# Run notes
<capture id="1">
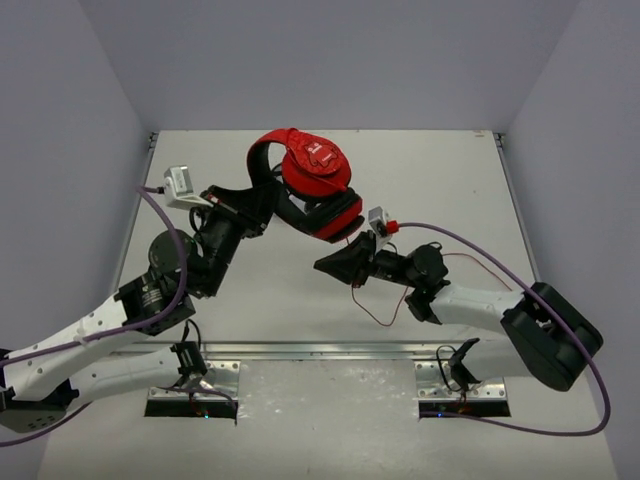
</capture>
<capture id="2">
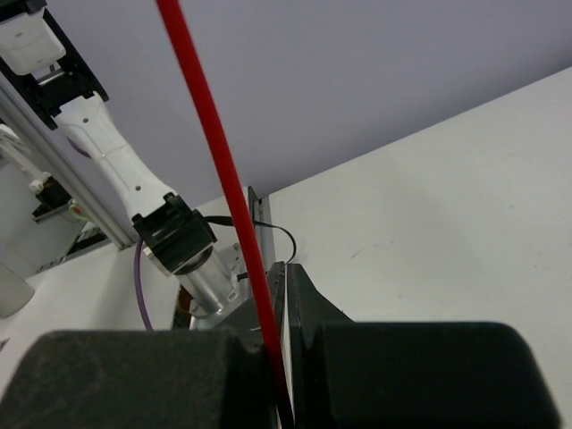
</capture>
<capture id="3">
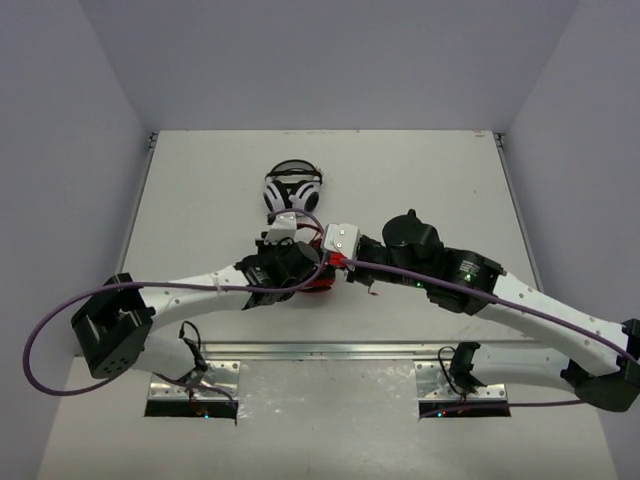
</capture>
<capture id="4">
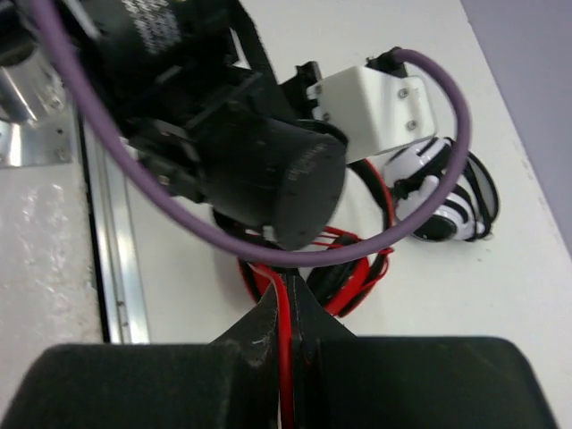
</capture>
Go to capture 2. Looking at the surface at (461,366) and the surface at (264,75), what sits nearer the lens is the surface at (461,366).
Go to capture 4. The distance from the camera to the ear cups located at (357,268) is 34.0cm.
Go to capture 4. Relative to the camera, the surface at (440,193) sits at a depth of 16.0cm.
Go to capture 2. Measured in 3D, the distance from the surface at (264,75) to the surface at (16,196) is 148.1cm.
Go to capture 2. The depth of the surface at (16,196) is 154.0cm.
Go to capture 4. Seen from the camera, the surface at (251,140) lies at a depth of 14.5cm.
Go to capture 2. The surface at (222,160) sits 6.4cm from the camera.
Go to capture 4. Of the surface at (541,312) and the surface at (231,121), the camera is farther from the surface at (541,312).
